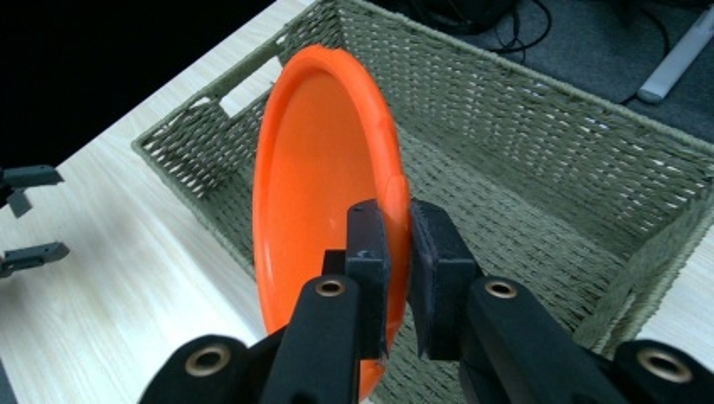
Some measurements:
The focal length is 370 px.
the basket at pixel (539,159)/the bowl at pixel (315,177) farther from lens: the basket
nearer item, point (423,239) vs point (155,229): point (423,239)
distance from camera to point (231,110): 0.502 meters
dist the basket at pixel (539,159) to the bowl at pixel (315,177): 0.243 meters
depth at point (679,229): 0.246 meters
